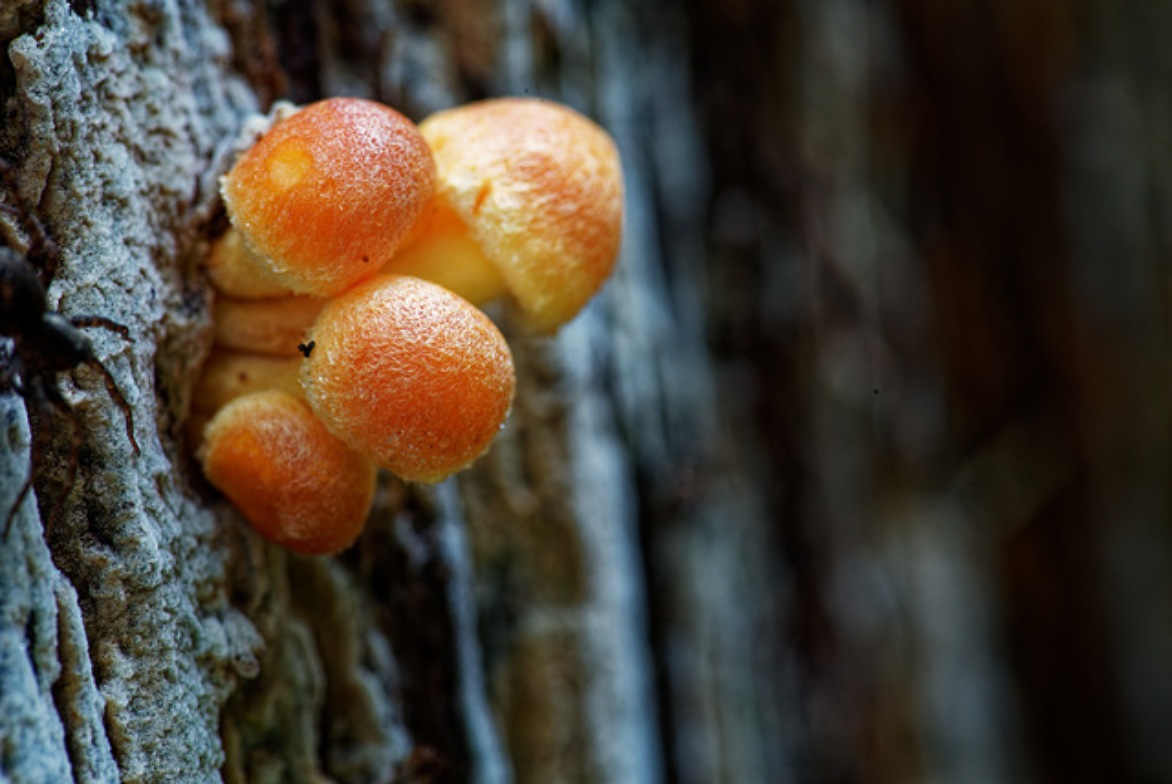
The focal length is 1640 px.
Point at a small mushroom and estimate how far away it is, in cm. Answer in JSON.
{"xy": [520, 207], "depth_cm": 12.2}
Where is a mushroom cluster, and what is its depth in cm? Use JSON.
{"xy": [389, 297], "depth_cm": 11.4}
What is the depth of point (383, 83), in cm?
15.9
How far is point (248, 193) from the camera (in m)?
0.115
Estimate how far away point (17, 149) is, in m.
0.115
